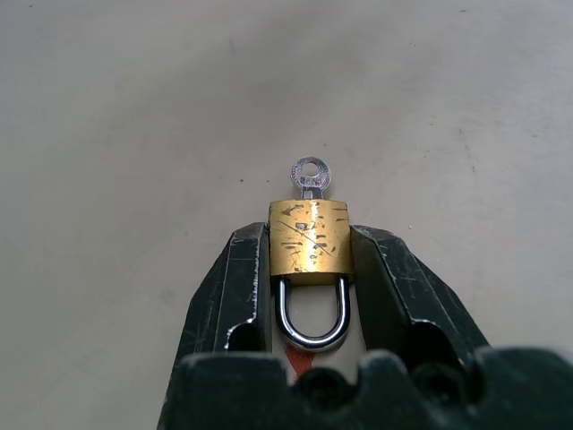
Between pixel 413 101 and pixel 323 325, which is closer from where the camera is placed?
pixel 323 325

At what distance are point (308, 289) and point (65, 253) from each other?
6.8 cm

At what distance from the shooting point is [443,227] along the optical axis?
104 mm

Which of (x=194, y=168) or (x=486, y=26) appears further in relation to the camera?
(x=486, y=26)

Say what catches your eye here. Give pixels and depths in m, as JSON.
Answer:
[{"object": "key", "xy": [309, 175], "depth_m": 0.112}, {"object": "brass padlock", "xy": [309, 237], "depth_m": 0.100}]

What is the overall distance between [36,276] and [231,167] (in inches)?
2.42

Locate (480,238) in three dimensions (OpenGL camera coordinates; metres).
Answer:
(0.058, -0.007, -0.103)

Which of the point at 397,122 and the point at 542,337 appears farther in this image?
the point at 397,122

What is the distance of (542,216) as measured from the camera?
0.353ft

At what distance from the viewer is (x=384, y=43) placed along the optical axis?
14.6 cm

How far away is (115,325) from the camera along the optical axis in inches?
3.43

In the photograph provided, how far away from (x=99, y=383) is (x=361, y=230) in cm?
7.5

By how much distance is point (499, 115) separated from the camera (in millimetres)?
129

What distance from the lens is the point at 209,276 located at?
0.082 m

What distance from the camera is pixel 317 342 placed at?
0.291 ft

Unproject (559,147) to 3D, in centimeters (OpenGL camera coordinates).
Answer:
(9.6, 2.3, -12.2)

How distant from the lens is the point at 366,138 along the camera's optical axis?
0.121 meters

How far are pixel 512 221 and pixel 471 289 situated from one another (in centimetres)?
2.9
